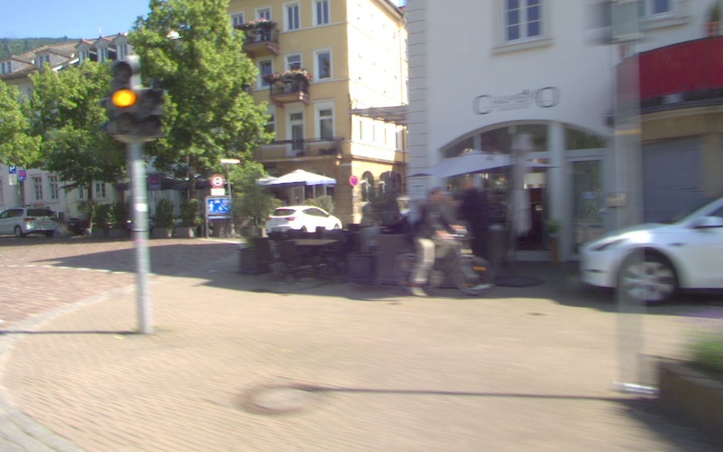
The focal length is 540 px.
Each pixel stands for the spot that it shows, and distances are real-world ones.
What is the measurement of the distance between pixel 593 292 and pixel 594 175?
5381 millimetres

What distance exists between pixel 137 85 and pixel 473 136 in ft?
28.8

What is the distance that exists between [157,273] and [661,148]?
10.9m

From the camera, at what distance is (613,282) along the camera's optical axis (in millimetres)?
7505

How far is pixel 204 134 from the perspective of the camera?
24.3m

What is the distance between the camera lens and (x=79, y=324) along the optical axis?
7.39 metres

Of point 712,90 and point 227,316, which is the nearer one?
point 227,316

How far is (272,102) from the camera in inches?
1333

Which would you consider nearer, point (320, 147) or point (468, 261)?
point (468, 261)

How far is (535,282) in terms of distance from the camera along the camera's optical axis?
9532 millimetres

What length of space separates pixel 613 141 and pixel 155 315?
9.65 meters

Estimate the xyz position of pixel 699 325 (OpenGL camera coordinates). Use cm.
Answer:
(408, -115, -633)

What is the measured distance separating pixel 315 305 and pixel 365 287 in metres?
1.70

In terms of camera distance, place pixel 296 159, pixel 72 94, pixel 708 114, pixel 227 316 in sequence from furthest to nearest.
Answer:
pixel 296 159, pixel 72 94, pixel 708 114, pixel 227 316

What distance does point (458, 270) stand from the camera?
8.68 metres

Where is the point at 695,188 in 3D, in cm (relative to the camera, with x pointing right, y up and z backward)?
(574, 62, -899)

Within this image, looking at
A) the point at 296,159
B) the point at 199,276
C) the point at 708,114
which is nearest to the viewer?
the point at 708,114

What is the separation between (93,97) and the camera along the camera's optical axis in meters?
31.2

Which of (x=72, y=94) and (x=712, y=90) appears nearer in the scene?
(x=712, y=90)

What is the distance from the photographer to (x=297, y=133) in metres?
34.0

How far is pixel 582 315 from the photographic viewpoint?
7.11 m

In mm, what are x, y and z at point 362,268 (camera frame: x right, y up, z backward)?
(23, -784, -10422)

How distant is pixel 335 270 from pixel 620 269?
6.69 meters
